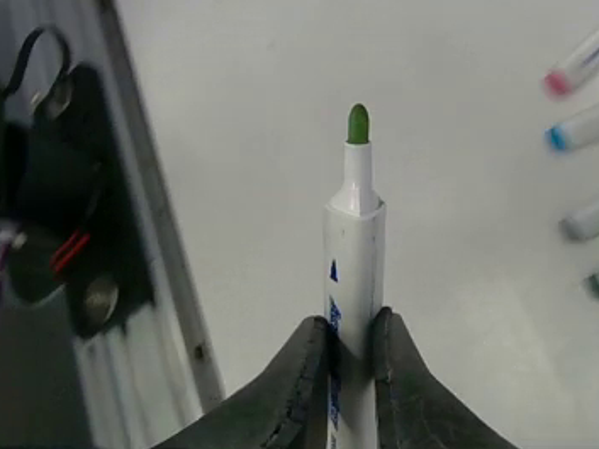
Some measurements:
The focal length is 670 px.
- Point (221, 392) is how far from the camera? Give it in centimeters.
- 36.8 centimeters
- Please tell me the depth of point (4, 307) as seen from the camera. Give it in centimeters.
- 52.0 centimeters
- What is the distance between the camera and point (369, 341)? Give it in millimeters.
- 128 millimeters
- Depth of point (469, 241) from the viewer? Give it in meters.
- 0.294 meters
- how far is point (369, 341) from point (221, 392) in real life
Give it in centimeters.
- 25.6 centimeters
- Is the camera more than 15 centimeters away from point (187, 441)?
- nope
